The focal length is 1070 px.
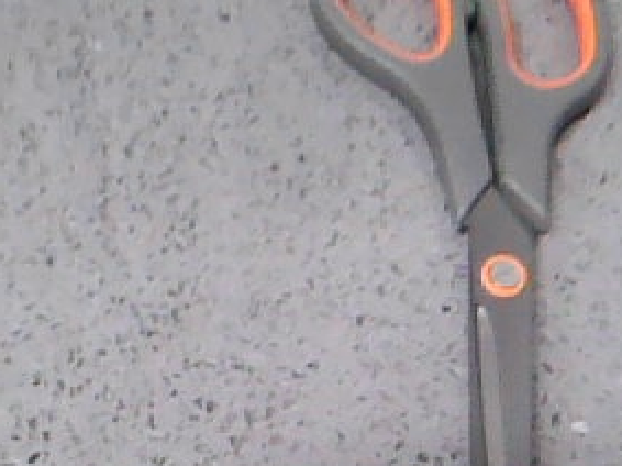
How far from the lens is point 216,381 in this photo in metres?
0.246

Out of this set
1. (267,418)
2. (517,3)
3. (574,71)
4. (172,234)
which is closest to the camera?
(267,418)

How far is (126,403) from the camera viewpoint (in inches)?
9.51

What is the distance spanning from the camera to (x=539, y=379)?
252 mm

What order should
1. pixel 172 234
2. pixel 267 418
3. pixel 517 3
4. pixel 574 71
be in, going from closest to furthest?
pixel 267 418
pixel 172 234
pixel 574 71
pixel 517 3

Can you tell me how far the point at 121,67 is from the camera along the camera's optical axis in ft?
0.937

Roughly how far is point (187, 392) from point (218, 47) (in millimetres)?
99

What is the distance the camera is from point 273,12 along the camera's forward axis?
11.74 inches

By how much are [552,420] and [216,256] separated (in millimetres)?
88

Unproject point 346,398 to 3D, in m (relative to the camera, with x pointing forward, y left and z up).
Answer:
(0.246, -0.008, -0.038)

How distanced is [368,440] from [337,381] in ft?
0.051

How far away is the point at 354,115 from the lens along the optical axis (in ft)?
0.931

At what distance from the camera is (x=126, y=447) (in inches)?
9.33

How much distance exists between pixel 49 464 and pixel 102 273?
0.047m

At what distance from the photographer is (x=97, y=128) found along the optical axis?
27.6cm

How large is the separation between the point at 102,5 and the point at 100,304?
90mm

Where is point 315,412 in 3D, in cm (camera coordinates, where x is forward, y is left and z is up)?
(24.4, -0.1, -4.1)

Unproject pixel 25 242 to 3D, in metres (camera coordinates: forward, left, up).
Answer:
(0.259, 0.069, -0.002)

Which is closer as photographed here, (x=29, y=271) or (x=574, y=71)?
(x=29, y=271)

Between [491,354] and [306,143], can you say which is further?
[306,143]

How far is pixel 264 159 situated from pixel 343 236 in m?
0.030

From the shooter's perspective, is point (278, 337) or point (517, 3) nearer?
point (278, 337)

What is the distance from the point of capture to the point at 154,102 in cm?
28.1
